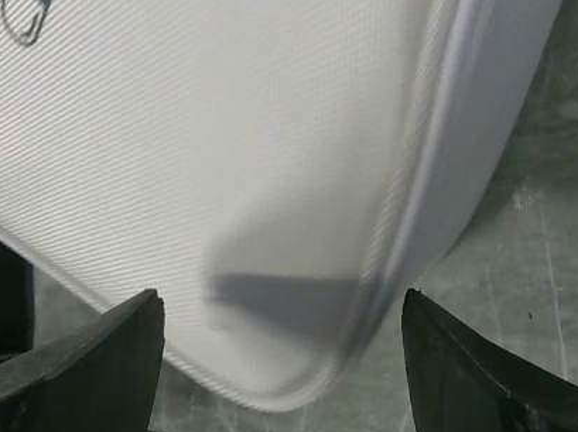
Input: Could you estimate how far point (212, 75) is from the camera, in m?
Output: 0.138 metres.
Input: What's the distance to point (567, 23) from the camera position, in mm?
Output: 167 millimetres.
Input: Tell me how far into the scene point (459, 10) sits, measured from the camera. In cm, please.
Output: 10.3 centimetres.
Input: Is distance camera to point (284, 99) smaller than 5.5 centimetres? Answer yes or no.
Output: No.
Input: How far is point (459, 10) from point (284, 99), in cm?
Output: 4.2 centimetres.
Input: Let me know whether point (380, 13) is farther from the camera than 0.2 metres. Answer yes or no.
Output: No.
